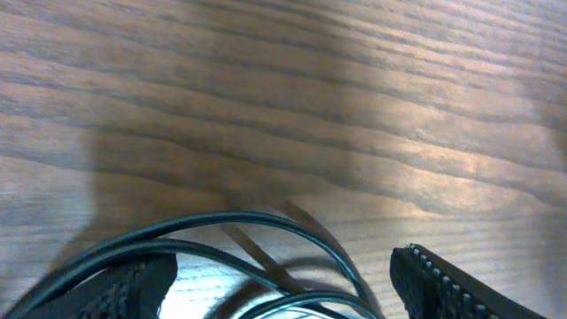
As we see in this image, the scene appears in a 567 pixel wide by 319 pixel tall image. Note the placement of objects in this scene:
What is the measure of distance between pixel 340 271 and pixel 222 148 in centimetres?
7.8

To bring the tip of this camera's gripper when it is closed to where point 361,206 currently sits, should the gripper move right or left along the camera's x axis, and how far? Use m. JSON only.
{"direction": "right", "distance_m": 0.037}

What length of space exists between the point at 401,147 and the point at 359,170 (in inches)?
1.03

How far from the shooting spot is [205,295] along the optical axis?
0.375 ft

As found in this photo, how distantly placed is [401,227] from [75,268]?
5.37 inches

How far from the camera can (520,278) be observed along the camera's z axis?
16.9 centimetres

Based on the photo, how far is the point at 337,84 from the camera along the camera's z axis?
13.0 cm

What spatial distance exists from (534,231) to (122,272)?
216 millimetres

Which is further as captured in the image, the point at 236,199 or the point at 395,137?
the point at 395,137

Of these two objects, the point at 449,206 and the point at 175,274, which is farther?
the point at 449,206

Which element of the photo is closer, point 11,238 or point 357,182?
point 11,238

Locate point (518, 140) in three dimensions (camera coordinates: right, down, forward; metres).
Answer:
(0.136, -0.011, 0.166)

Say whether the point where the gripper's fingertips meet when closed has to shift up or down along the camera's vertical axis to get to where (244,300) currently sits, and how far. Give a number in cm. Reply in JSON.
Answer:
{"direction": "down", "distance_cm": 2.5}

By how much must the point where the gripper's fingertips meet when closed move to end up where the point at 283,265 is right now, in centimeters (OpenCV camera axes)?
(0.0, 1.2, 3.0)

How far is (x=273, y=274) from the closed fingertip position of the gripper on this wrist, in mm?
32

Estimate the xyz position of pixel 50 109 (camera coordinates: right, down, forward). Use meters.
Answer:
(-0.081, -0.017, 0.098)

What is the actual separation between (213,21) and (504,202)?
0.593 ft

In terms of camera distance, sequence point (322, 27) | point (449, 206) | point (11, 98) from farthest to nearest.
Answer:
point (449, 206) → point (322, 27) → point (11, 98)

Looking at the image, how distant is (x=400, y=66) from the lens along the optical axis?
14.0 centimetres

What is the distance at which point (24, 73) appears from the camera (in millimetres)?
96

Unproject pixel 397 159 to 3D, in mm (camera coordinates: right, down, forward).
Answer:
(55, 0, 141)

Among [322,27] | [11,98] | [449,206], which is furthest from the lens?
[449,206]

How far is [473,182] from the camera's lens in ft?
0.512

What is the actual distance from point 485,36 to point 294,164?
130mm

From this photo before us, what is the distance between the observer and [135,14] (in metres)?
0.105

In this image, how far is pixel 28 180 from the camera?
9.7 centimetres

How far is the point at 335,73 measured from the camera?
0.426 feet
